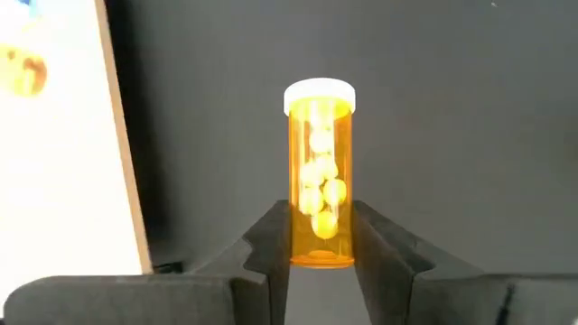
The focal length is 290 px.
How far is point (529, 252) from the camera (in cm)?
19.4
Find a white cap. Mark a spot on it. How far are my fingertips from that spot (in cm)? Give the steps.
Where the fingertips would meet: at (318, 216), depth: about 11.0 cm
White cap: at (313, 87), depth: about 9.9 cm
Forward = object depth - fingertip depth = 9.9 - 11.0 = -1.1 cm
Right of the fingertips: about -0.3 cm
Down from the fingertips: about -4.5 cm
Straight-line distance = sqrt(forward^2 + right^2 + down^2) = sqrt((-1.1)^2 + (-0.3)^2 + (-4.5)^2) = 4.6 cm
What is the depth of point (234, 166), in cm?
24.5
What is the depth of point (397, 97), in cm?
21.8
